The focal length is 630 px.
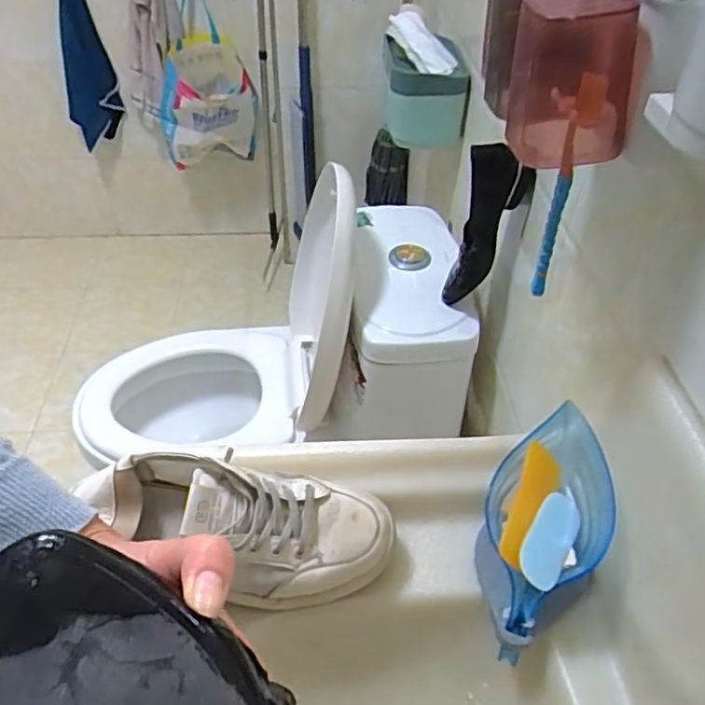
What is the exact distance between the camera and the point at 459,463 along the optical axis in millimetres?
536

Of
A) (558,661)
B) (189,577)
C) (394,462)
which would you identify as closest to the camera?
(189,577)

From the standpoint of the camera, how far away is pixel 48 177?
2105mm

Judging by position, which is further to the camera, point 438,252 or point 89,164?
point 89,164

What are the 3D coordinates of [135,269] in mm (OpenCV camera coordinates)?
(-763, -290, 2206)

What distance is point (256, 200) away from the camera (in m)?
2.155

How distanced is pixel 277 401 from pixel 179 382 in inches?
8.22

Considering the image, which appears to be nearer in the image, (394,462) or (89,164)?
(394,462)

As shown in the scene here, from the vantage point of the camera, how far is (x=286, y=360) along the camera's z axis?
4.179 ft

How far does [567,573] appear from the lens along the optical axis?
1.484ft

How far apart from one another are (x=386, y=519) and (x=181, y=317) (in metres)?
1.691

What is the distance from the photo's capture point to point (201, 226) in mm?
2275

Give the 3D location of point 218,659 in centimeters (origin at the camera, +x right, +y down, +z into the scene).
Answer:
(-5.1, 11.8, 24.0)

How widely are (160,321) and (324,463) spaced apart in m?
1.620

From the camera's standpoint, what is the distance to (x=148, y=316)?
204.8 cm

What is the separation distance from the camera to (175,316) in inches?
80.90

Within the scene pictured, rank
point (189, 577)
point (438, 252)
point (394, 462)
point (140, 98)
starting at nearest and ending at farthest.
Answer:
point (189, 577) < point (394, 462) < point (438, 252) < point (140, 98)

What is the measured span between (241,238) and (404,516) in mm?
1891

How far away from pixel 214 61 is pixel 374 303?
1.341m

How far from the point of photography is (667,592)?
1.420 ft

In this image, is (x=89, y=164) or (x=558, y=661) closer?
(x=558, y=661)

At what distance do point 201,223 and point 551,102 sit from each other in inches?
77.42

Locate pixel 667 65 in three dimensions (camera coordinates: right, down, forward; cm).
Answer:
(18.0, -16.4, 35.9)
